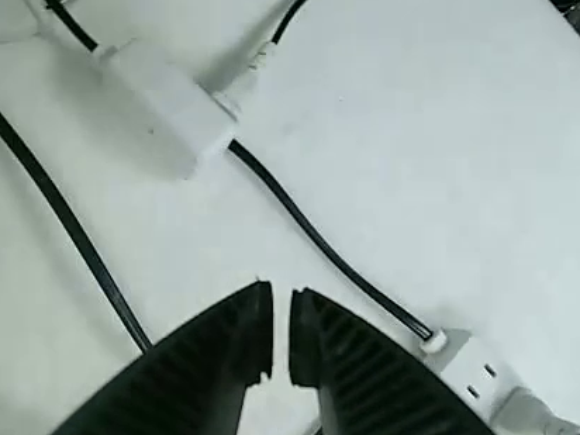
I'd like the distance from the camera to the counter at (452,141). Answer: 29.8 cm.
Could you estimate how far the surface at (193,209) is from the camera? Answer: 25.8 cm.
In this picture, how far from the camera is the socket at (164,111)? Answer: 23.8 cm.
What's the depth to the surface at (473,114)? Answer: 30.3 cm.
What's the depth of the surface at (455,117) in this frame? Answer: 30.0 cm.
